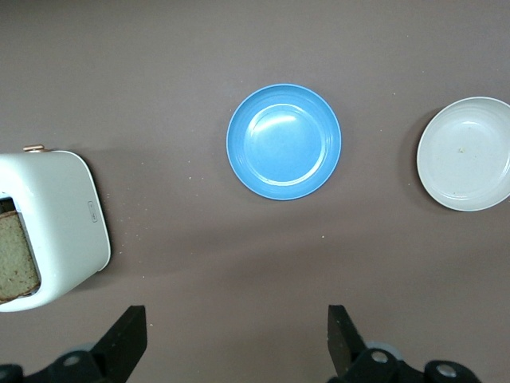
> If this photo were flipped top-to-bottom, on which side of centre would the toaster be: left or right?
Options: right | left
left
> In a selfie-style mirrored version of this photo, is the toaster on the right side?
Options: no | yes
yes
